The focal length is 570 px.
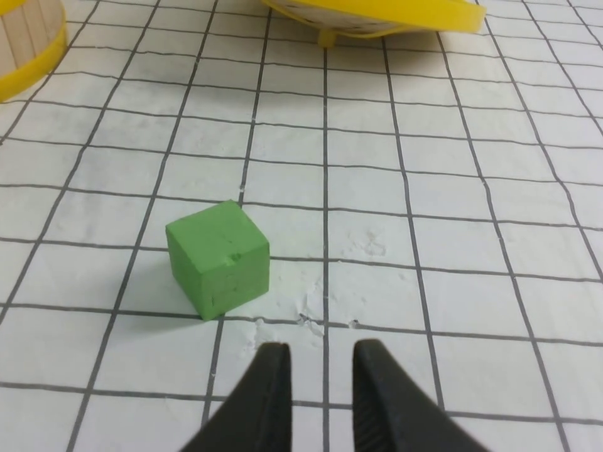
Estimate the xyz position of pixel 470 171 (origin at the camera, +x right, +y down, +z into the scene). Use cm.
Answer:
(10.4, -3.3, 35.2)

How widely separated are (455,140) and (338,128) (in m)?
0.077

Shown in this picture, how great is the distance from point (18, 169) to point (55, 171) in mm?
21

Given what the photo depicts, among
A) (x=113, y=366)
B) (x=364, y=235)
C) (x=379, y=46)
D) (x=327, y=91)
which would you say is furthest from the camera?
(x=379, y=46)

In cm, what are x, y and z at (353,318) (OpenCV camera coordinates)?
(2.4, 4.3, 26.6)

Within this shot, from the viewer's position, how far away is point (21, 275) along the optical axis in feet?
0.889

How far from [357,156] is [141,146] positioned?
133 mm

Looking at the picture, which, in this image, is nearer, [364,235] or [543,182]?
[364,235]

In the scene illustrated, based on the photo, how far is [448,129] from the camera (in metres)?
0.385

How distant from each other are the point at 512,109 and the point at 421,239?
0.521 ft

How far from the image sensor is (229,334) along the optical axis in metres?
0.254

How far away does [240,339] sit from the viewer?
0.252 meters

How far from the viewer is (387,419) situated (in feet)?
0.272

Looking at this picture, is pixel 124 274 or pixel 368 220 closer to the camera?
pixel 124 274

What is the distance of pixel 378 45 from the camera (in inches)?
18.30

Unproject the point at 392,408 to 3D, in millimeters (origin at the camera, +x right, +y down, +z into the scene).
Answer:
(14, 28, 86)

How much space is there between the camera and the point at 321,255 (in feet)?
0.961

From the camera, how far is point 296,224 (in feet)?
1.015

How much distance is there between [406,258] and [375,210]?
0.039 metres

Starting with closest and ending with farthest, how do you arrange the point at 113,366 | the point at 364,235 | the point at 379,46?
the point at 113,366
the point at 364,235
the point at 379,46

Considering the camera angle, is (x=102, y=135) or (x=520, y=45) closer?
(x=102, y=135)

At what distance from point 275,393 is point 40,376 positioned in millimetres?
178

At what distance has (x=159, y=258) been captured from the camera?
28.5 cm
